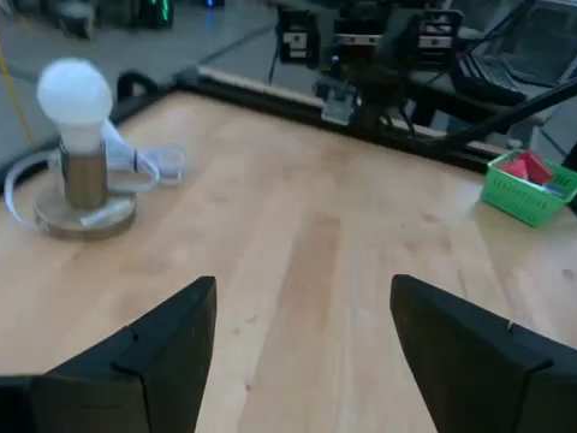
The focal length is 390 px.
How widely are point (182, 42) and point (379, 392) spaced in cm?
477.0

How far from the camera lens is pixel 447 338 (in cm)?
8.0

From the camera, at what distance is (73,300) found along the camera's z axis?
306 mm

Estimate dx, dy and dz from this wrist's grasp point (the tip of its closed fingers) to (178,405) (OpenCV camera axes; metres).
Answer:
(-0.025, 0.016, -0.037)

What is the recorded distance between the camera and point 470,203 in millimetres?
605

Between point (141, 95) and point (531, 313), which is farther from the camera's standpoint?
point (141, 95)

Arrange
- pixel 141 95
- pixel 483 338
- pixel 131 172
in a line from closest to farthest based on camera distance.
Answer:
pixel 483 338, pixel 131 172, pixel 141 95

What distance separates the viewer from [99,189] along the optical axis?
37.0cm

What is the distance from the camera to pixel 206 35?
483.4cm

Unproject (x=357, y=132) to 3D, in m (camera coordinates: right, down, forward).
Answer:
(0.126, -0.154, 0.728)

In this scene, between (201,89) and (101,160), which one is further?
(201,89)

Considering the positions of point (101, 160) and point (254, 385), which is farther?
point (101, 160)

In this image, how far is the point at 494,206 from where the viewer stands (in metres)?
0.614

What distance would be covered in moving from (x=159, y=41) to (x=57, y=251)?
4.575 meters

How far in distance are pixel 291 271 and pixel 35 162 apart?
30.6 cm

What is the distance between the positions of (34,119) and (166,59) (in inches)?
70.32

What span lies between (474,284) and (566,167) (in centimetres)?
40.1

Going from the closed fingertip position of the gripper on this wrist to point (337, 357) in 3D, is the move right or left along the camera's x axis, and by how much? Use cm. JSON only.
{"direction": "right", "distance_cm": 3.5}

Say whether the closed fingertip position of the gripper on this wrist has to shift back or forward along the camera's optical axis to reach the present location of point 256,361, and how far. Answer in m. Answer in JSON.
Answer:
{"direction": "forward", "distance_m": 0.189}

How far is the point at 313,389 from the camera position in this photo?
290 mm

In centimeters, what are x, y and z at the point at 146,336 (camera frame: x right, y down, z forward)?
(-2.6, 2.2, 6.9)

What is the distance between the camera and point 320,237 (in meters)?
0.451

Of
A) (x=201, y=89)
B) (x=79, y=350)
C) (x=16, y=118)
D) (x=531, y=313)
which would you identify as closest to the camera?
(x=79, y=350)

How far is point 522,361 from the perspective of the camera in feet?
0.204

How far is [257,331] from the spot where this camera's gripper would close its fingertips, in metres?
0.228

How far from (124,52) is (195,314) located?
4364mm

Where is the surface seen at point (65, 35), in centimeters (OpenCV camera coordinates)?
(-229.4, -186.1, 386.0)
